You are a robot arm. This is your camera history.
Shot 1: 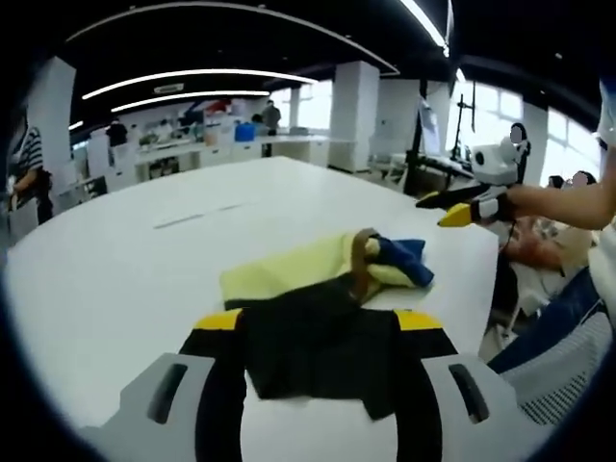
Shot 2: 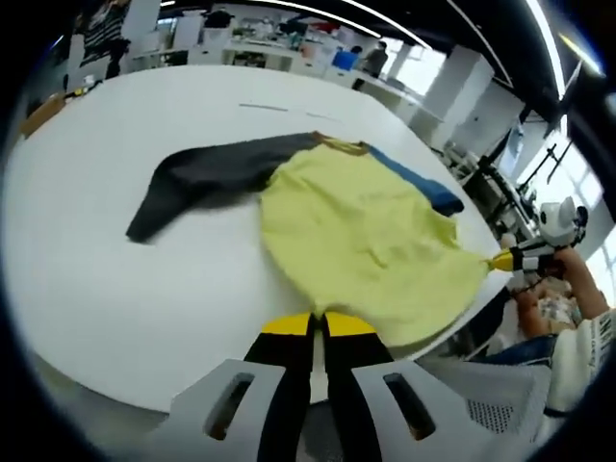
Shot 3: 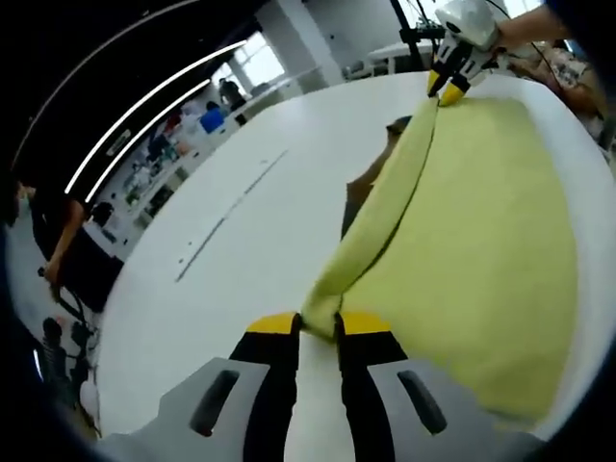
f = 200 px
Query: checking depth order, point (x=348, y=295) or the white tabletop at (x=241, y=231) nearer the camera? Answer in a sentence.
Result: That would be point (x=348, y=295).
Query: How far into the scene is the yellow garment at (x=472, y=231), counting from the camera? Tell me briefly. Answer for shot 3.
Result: Approximately 10.9 centimeters.
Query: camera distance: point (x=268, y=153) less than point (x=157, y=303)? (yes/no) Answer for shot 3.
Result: no
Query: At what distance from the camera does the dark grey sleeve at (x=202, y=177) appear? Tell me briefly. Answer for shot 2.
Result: Roughly 21.2 centimeters.
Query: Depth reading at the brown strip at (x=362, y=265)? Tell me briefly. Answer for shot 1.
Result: Approximately 24.3 centimeters.
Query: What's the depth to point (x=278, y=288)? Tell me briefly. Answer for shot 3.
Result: About 16.2 centimeters from the camera.
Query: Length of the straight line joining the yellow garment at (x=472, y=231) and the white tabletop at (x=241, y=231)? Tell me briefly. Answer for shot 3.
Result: approx 24.2 centimeters
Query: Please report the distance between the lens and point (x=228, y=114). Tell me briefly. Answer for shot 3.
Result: 285.0 centimeters, roughly.
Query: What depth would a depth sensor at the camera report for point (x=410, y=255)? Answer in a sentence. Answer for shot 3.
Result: Point (x=410, y=255) sits about 12.3 centimeters away.
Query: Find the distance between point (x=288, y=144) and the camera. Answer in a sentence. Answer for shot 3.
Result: I'd estimate 36.6 centimeters.
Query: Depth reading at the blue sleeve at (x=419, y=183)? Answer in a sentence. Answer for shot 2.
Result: That's 42.4 centimeters.
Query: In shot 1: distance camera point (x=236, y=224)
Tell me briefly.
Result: Roughly 40.6 centimeters.
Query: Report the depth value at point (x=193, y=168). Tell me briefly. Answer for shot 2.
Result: Maybe 23.1 centimeters.
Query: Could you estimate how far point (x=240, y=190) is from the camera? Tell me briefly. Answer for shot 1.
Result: About 59.7 centimeters from the camera.
